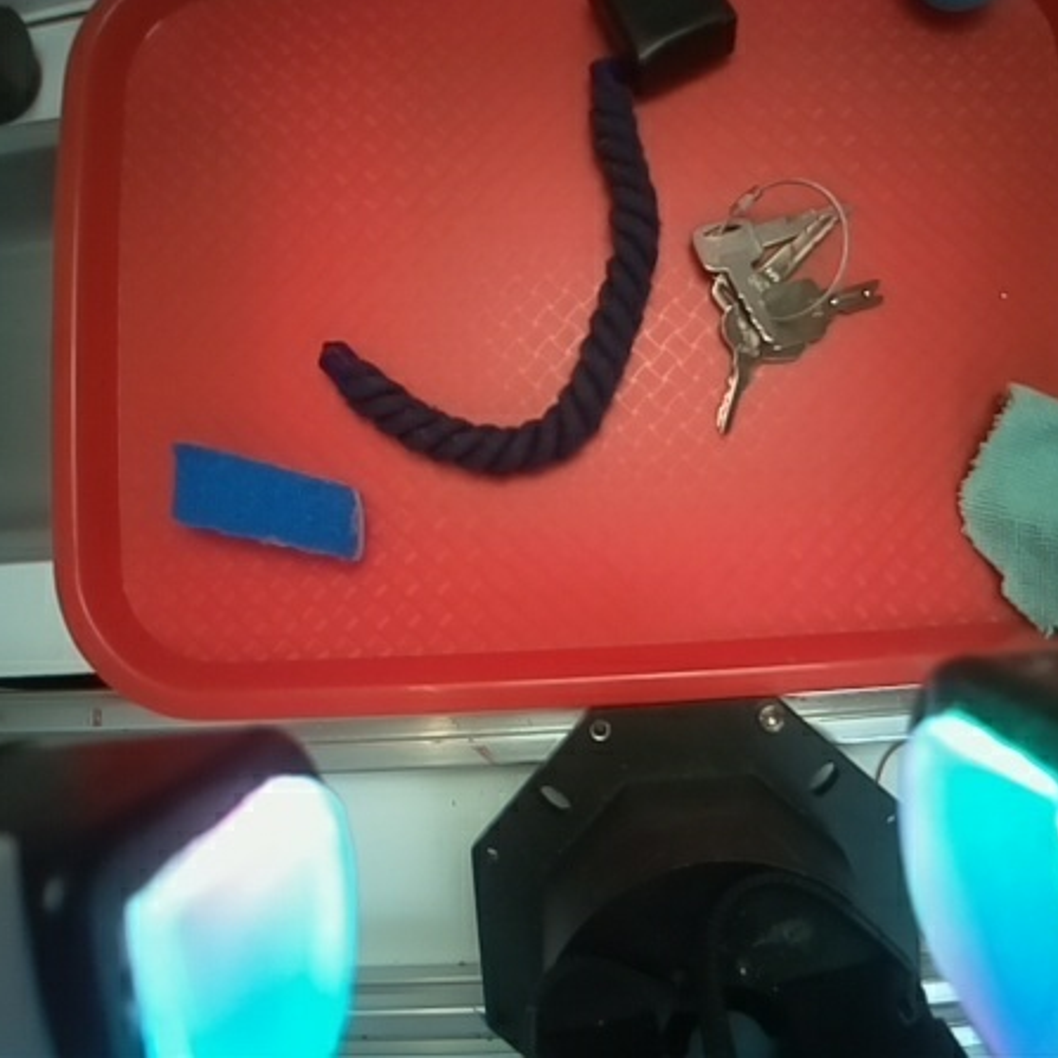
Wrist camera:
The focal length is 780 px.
the blue sponge measured width	2.8 centimeters.
the blue sponge observed depth	28.0 centimeters.
estimated 3D distance, the red tray located at x=342, y=204 to the blue sponge located at x=268, y=505	12.1 centimeters.
